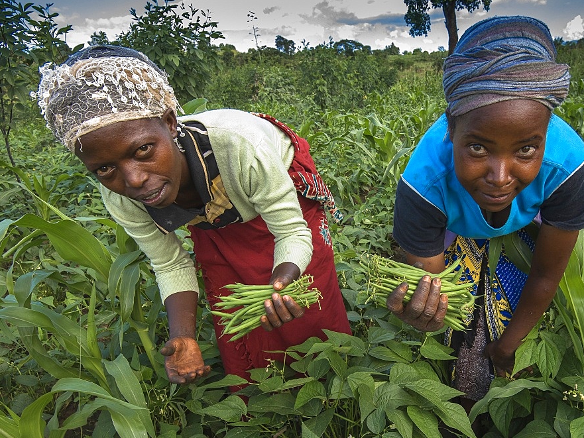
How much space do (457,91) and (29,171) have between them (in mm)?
4785

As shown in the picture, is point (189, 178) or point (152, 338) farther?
point (152, 338)

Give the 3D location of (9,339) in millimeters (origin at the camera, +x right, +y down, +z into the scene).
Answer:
(-1147, 491, 1846)

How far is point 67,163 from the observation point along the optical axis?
485 cm

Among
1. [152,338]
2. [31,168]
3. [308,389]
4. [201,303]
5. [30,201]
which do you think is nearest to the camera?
[308,389]

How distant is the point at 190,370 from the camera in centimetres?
149

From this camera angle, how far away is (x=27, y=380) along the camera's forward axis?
6.10 ft

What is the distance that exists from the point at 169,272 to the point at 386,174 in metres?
1.85

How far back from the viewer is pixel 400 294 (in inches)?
47.5

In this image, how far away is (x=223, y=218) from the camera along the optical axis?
1.56 metres

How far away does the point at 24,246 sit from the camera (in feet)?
5.17

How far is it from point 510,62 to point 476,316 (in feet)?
3.29

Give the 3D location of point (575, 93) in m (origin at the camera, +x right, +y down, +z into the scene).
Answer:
(4.67, -2.08, 7.15)

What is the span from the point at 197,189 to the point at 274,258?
1.17 feet

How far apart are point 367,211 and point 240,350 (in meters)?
1.72

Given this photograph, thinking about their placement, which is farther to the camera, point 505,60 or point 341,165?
point 341,165

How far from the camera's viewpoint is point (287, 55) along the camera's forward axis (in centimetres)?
1716

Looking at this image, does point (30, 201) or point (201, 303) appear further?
point (30, 201)

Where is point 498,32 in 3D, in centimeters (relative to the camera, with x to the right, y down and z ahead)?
(53, -48, 111)

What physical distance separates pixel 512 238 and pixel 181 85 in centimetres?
437

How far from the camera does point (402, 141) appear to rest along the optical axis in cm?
462

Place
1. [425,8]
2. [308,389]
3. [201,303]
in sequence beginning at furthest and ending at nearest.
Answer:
1. [425,8]
2. [201,303]
3. [308,389]

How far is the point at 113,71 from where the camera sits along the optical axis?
3.80 feet
